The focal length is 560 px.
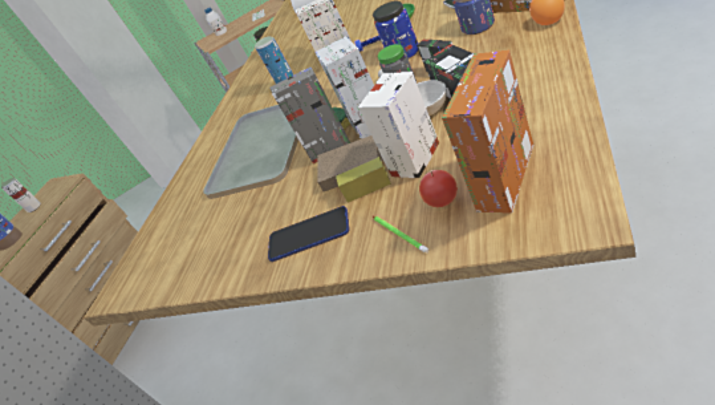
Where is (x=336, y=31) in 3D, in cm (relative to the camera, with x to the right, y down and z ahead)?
(-5.2, -43.4, 141.0)

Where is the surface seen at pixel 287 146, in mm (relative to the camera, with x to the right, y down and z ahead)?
(-154, -124, 1253)

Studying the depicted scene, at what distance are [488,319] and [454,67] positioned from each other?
3.089 feet

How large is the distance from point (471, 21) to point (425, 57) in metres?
0.159

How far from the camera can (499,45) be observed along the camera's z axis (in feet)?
3.996

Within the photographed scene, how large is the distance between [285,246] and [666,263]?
1236 mm

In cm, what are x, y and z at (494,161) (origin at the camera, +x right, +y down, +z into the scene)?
(19.4, -5.9, 77.8)

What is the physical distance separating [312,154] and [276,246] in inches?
9.23

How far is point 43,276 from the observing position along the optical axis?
224.3cm

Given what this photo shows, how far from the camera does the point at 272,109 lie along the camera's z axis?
1.409 meters

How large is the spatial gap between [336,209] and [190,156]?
0.561 meters

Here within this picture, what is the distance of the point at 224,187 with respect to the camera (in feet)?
4.029

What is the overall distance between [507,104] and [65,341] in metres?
1.438

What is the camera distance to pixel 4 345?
4.927 feet

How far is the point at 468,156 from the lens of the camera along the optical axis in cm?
79.1

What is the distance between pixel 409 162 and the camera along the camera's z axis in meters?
0.974

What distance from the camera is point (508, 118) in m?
0.820

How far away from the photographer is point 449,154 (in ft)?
3.305
